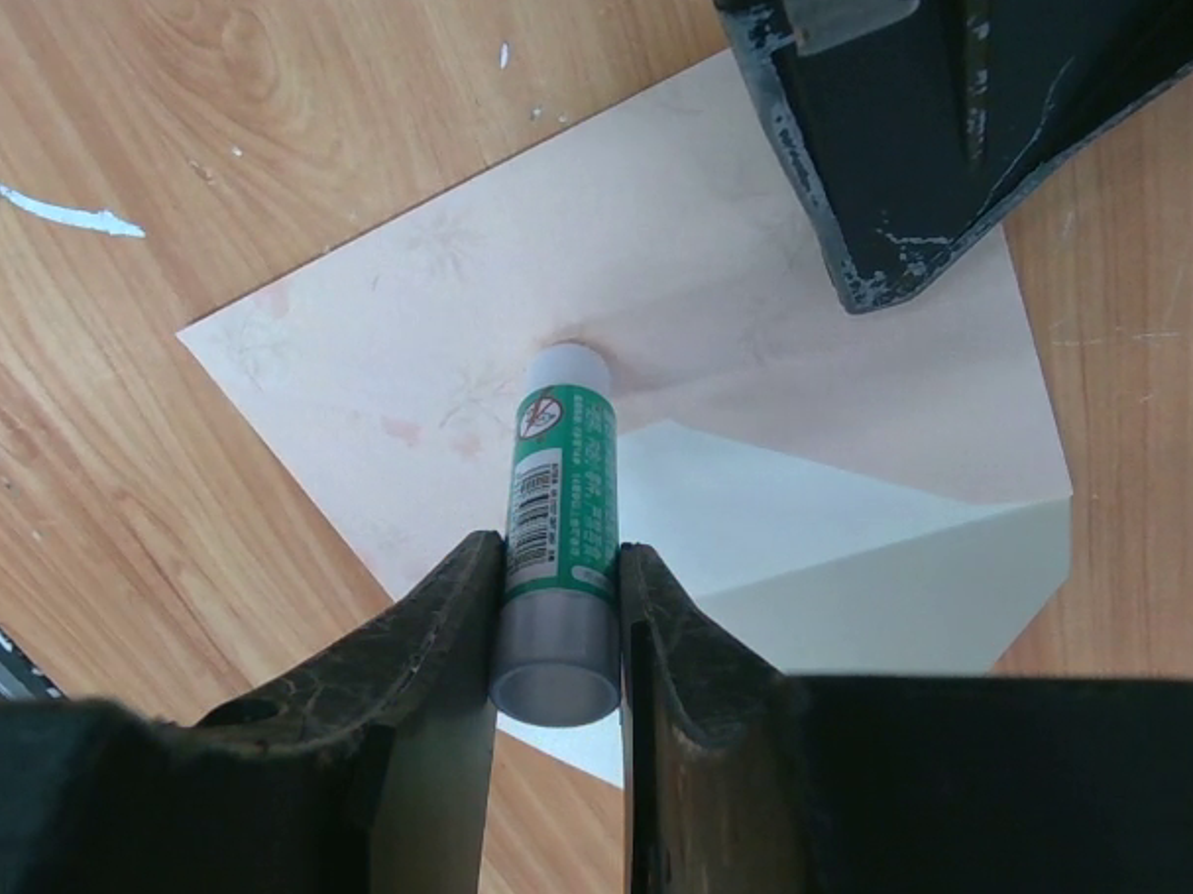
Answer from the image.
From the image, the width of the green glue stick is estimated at 1.8 centimetres.
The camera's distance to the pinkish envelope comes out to 16.4 centimetres.
